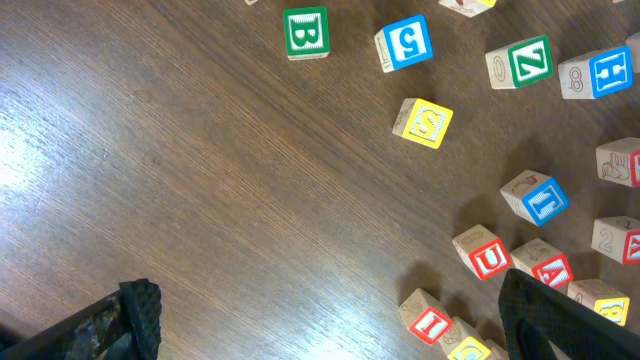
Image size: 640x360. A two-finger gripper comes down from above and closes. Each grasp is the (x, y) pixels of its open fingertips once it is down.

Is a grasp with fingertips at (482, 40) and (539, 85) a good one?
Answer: Yes

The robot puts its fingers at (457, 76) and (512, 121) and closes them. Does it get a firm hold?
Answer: No

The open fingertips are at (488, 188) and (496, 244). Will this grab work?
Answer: No

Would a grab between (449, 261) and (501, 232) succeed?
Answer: Yes

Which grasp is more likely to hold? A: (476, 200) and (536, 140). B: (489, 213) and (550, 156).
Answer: B

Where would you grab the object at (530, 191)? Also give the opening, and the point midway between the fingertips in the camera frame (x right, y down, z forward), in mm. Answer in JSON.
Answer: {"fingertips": [[501, 213], [552, 175]], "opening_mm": 54, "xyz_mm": [181, 12, 282]}

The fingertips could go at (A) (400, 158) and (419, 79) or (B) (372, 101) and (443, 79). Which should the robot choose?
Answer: A

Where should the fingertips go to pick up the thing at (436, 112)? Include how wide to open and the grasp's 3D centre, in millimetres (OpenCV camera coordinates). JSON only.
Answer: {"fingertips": [[406, 147], [418, 92]], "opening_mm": 44, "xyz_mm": [74, -48, 262]}

